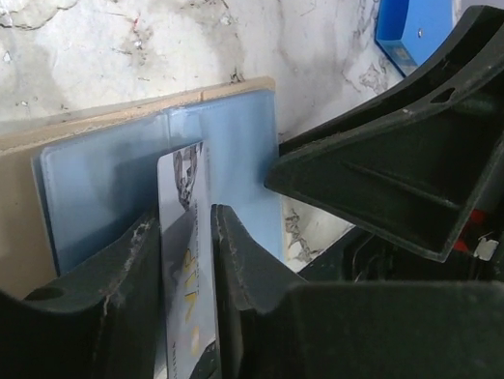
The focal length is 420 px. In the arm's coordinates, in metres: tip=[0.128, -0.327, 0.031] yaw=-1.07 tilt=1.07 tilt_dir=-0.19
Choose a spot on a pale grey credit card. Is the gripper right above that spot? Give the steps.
Pale grey credit card: pixel (182, 176)
Spot straight below the gripper: (184, 212)
Offset right in the picture ≈ -0.001 m
Offset up in the picture ≈ 0.013 m
Picture right, in the arm's axes = (cos(yaw), sin(yaw)) = (cos(-1.07), sin(-1.07)) = (0.480, -0.877)
Picture up, in the arm's axes = (-sin(yaw), cos(yaw)) = (0.877, 0.480)
Move = offset right × picture right + offset up × picture up = -0.001 × (0.480, -0.877) + 0.013 × (0.877, 0.480) = (0.011, 0.007) m
New position = tip + move = (0.128, -0.327) + (0.011, 0.007) = (0.139, -0.320) m
Distance to move = √(0.011² + 0.007²) = 0.013 m
Lined up (within 0.02 m)? 0.013 < 0.02, so yes
